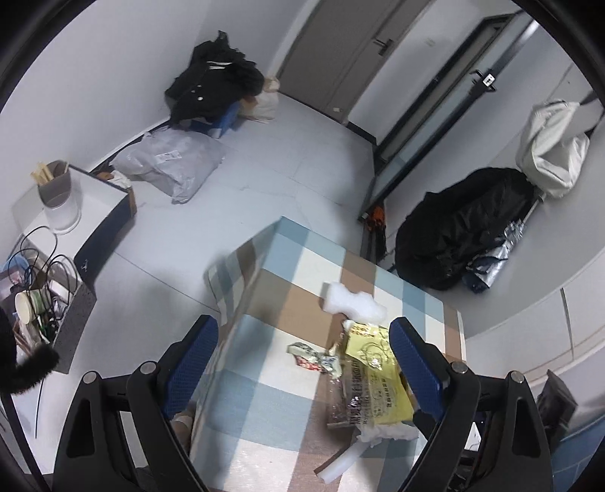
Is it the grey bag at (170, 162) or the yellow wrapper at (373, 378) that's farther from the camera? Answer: grey bag
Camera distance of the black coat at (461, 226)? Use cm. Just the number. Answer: 46.2
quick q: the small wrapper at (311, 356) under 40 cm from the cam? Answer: Yes.
